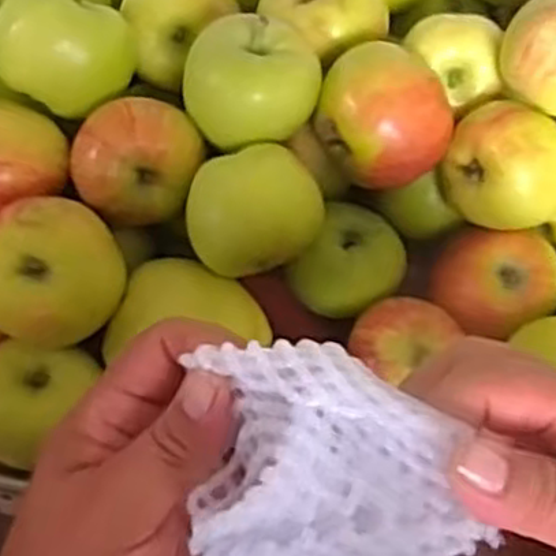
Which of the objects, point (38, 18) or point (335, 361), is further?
point (38, 18)

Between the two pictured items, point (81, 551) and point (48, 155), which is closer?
point (81, 551)

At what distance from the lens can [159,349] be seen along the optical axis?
297mm

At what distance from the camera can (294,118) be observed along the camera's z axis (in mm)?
430

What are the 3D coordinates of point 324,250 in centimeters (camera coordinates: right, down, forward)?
(2.2, -1.3, 43.9)

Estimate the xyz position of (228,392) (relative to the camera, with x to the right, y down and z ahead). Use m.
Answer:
(-0.015, 0.035, 0.277)

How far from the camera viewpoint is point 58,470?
0.929 ft

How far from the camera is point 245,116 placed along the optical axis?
0.420m

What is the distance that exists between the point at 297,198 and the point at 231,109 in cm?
5.1

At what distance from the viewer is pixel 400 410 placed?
26.1cm

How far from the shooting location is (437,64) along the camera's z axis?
1.482 feet

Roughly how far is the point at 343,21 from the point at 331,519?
0.285 m

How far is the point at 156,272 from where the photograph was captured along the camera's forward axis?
41.8 cm

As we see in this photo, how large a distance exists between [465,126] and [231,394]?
219 millimetres

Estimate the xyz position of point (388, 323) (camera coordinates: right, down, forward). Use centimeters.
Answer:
(5.3, 2.1, 43.6)

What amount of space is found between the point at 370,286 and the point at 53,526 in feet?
0.725

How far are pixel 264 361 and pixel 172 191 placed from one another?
18.0cm

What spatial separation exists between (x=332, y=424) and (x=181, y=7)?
270 millimetres

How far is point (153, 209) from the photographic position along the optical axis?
1.410 ft

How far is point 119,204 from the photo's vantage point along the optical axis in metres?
0.423
